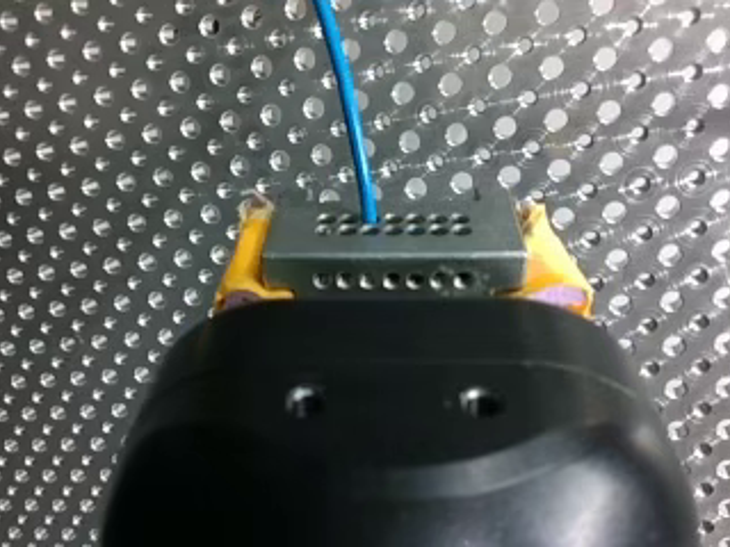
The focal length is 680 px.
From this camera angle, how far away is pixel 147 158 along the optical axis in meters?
0.326

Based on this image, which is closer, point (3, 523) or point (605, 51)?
point (605, 51)

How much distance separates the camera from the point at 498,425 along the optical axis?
7.0 centimetres

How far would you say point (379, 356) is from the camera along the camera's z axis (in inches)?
3.15

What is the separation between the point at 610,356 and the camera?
0.277 feet

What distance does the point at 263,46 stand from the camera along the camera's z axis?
11.65 inches

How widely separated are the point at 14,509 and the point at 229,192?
25.3 cm

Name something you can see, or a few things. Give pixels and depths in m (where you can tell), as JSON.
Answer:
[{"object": "blue cable", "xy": [352, 117]}, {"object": "perforated table", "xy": [35, 172], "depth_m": 0.346}, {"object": "grey connector", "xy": [391, 267], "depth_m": 0.112}]

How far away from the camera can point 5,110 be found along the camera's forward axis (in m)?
0.338

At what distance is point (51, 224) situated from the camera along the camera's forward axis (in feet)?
1.148

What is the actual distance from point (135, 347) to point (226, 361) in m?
0.300

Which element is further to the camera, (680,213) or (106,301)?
(106,301)

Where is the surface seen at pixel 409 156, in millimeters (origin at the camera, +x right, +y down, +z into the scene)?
(19, -51, 294)

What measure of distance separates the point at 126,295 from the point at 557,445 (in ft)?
1.040

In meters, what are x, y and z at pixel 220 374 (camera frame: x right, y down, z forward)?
(-0.017, 0.012, 0.079)

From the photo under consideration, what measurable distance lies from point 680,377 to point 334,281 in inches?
9.14

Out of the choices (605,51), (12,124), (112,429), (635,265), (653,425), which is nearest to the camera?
(653,425)

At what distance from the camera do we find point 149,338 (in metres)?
0.356
